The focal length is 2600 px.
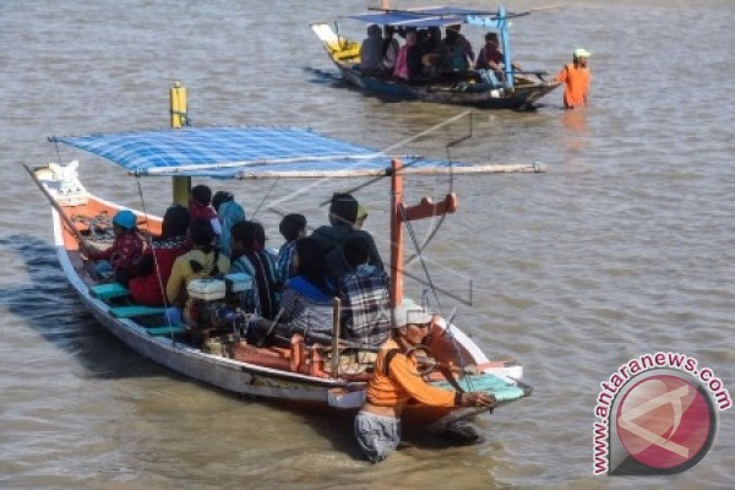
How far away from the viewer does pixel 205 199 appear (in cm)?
1966

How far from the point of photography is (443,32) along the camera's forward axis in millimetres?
46687

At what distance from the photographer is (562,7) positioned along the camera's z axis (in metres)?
59.5

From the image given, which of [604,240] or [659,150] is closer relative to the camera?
[604,240]

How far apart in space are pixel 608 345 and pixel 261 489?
5.24 metres

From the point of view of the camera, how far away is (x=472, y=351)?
16203 millimetres

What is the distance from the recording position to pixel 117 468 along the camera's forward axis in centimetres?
1556

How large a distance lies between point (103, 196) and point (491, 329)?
28.1ft

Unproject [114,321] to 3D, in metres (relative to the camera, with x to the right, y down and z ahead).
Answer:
(-1.83, 0.55, 18.72)

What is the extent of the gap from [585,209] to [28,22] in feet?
84.4

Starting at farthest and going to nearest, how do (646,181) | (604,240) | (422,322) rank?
(646,181)
(604,240)
(422,322)

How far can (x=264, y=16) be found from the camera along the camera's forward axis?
5591 cm

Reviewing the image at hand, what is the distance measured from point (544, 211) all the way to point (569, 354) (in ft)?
27.0

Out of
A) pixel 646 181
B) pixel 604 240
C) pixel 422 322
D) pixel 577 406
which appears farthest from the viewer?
pixel 646 181

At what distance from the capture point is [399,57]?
39187 mm

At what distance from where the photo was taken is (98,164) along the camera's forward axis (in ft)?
99.5

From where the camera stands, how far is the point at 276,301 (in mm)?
17641

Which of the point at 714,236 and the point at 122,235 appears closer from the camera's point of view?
the point at 122,235

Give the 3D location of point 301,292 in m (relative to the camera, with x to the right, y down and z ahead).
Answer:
(-0.42, 0.30, 16.47)

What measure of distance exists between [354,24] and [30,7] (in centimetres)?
711

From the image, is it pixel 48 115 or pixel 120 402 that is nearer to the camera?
pixel 120 402

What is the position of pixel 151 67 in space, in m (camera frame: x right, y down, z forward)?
(-3.61, -2.97, 43.44)

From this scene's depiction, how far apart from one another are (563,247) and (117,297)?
660 centimetres
